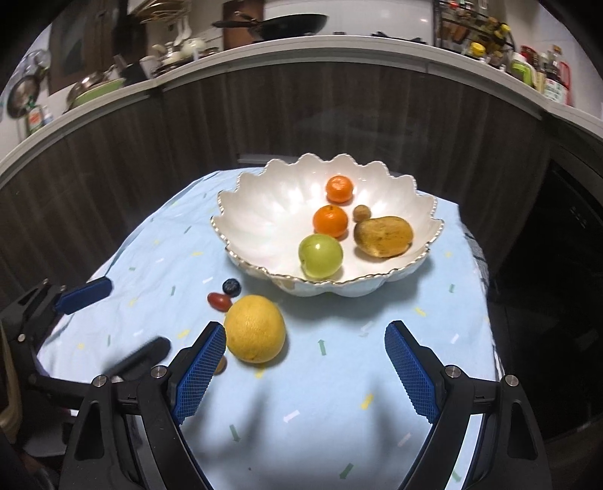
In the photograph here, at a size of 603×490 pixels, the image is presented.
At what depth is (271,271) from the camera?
26.5cm

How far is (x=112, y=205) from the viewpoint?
638 mm

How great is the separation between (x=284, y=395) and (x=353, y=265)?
0.165 metres

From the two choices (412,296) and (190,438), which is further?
(412,296)

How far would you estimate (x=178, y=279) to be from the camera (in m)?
0.268

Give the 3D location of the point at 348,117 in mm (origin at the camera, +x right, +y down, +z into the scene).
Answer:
(119, -387, 539)

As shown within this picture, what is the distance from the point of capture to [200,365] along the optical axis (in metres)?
0.080

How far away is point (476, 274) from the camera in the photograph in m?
0.244

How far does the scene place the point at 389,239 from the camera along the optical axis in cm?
25.3

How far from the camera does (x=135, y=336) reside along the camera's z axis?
0.205 meters

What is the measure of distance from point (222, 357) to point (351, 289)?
13.4 centimetres

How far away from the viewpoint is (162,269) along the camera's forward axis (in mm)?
280

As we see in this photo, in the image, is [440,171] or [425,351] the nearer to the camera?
[425,351]

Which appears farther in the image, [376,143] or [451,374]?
[376,143]

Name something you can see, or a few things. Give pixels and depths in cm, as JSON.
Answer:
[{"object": "green apple", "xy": [320, 255], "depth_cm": 23.1}, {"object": "pale blue confetti-print tablecloth", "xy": [339, 377], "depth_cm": 18.2}, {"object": "brown pear", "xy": [383, 236], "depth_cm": 25.3}]

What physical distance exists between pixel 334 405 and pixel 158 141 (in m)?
1.066

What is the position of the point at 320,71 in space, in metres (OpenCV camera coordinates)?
(0.043, -0.500, 0.467)

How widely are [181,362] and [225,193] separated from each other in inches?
10.22
